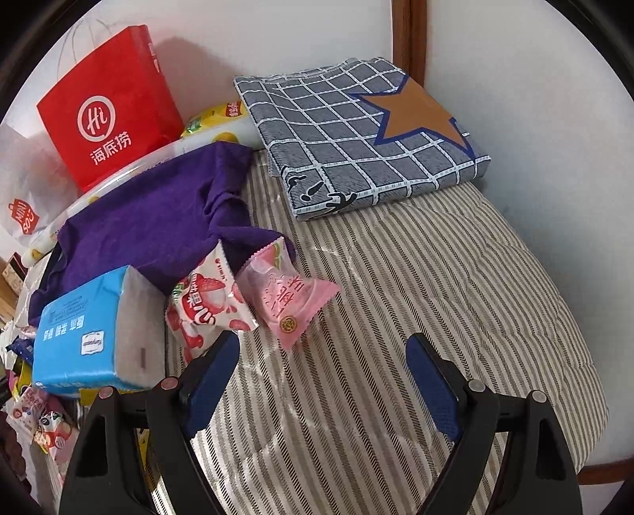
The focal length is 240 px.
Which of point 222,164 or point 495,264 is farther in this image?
point 222,164

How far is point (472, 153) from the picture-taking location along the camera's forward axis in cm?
23.2

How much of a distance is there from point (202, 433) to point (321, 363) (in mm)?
96

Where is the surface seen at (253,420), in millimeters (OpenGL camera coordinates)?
(-42, -94, -127)

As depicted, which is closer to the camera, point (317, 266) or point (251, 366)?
point (251, 366)

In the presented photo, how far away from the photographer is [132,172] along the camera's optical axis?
0.852 feet

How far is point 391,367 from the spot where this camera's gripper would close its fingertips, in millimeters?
52

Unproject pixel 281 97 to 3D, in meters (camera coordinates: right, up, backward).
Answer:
(-0.056, 0.238, -0.274)

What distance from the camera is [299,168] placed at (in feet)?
0.669

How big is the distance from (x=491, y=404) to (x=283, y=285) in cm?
13.3

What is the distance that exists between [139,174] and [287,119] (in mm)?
228

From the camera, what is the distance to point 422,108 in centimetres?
26.1

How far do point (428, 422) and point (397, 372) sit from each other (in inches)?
1.59

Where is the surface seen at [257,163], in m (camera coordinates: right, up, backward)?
(-0.085, 0.142, -0.296)

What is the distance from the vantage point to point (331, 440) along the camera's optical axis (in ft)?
0.388

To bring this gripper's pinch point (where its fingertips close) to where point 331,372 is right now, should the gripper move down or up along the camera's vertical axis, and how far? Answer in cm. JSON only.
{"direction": "down", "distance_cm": 2.9}

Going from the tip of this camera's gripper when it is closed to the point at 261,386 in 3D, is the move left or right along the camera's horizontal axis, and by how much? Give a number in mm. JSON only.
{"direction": "left", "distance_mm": 40}

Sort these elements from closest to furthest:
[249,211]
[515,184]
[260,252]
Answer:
[260,252] → [249,211] → [515,184]

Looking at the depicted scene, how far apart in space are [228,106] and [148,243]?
28.9 cm

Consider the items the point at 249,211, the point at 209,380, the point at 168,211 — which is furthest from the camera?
the point at 168,211

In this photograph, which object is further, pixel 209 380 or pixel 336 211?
pixel 336 211

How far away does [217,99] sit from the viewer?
1.155 feet

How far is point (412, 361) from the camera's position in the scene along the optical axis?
0.099 metres

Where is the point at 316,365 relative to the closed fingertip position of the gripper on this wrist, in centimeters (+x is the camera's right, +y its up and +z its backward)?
(-0.4, -2.5, -1.8)

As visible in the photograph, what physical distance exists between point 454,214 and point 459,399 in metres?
0.211

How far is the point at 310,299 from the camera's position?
15.4 centimetres

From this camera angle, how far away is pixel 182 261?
0.530ft
